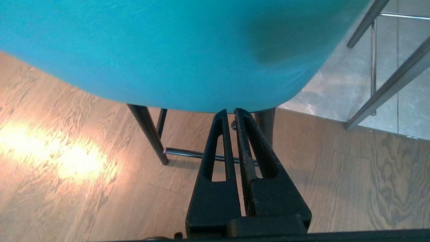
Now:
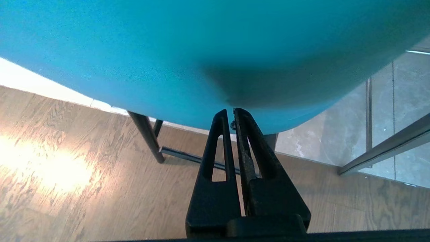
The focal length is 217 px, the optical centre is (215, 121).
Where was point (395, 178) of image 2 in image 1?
[398, 131]
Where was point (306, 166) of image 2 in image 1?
[315, 122]
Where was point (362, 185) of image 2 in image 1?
[367, 137]
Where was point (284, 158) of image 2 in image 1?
[295, 116]
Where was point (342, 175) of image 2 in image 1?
[348, 129]
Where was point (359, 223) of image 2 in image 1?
[364, 169]
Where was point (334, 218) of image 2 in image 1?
[341, 165]
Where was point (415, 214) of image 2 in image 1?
[415, 162]
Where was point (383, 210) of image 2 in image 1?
[386, 158]
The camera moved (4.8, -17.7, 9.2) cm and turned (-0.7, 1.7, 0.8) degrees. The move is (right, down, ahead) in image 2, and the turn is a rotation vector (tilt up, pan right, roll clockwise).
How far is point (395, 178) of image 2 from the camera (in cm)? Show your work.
Same point in image 1: (398, 131)
Lens distortion: small
Without the rotation = (398, 131) rotated by (0.7, -1.7, -0.8) degrees = (387, 126)
Disparity in y = 126 - 178 = -52 px
Pixels from centre = 126 - 121 = 5 px
Depth = (focal length * move down - pixels from centre * move ahead) / disparity = (217 * (-17.7) - 5 * 9.2) / (-52) = (-3840.9 - 46) / (-52) = -3886.9 / (-52) = 74.7 cm
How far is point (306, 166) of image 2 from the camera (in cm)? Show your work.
Same point in image 1: (315, 122)
Lens distortion: small
Without the rotation = (315, 122) rotated by (0.7, -1.7, -0.8) degrees = (307, 118)
Disparity in y = 118 - 166 = -48 px
Pixels from centre = 118 - 121 = -3 px
Depth = (focal length * move down - pixels from centre * move ahead) / disparity = (217 * (-17.7) - (-3) * 9.2) / (-48) = (-3840.9 - (-27.6)) / (-48) = -3813.3 / (-48) = 79.4 cm
